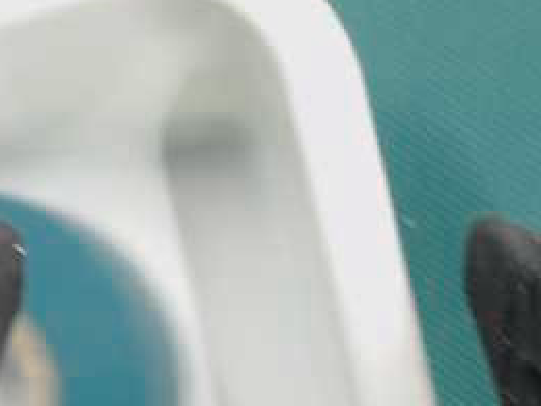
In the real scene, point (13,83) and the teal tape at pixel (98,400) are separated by 53 mm, point to point.
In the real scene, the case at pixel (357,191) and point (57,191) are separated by 73 mm, point to point.
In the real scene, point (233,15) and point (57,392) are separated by 66 mm, point to point.
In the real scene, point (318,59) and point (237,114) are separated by 38 mm, point to point.
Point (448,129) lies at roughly 223 mm from the camera.
